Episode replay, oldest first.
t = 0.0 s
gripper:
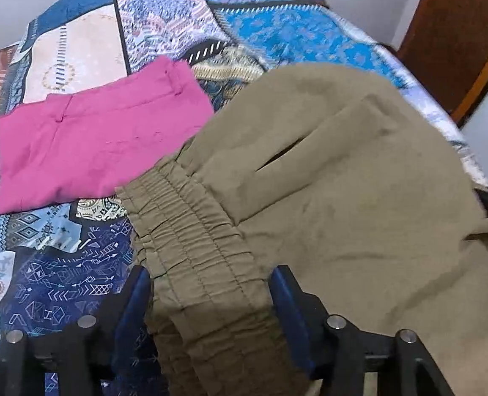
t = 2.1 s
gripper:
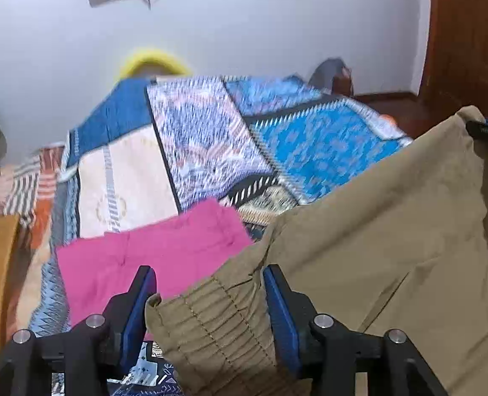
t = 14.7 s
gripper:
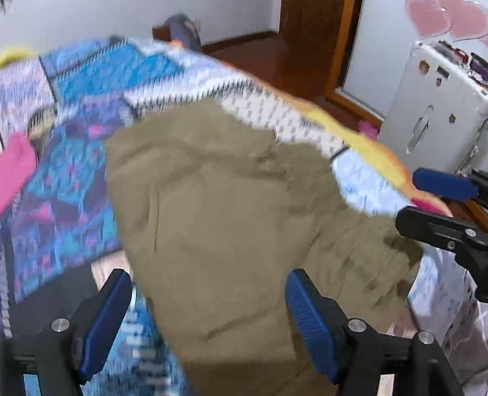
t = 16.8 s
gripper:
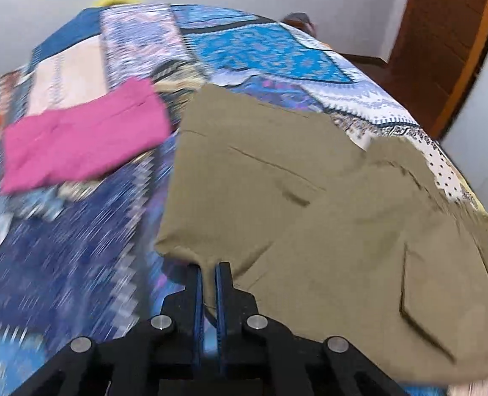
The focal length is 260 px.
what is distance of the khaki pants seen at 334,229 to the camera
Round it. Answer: 15 cm
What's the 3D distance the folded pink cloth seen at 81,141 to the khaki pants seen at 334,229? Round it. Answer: 33 cm
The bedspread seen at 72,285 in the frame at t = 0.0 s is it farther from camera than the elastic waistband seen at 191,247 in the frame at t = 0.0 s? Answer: Yes
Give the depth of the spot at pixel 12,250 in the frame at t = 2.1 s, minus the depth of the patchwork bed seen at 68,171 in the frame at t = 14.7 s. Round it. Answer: 12 cm
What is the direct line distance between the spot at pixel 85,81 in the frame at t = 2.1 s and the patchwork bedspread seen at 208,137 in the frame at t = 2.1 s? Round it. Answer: 102 cm
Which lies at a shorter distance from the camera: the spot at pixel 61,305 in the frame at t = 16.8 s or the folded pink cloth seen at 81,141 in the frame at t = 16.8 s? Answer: The spot at pixel 61,305 in the frame at t = 16.8 s
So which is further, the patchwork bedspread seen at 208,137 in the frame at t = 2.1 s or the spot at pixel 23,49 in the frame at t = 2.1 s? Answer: The spot at pixel 23,49 in the frame at t = 2.1 s
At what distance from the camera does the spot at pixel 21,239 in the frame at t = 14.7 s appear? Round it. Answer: 19 cm
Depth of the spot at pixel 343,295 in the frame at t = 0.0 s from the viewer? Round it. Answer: 11 cm
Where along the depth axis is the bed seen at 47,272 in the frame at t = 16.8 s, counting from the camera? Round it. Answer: 18 cm
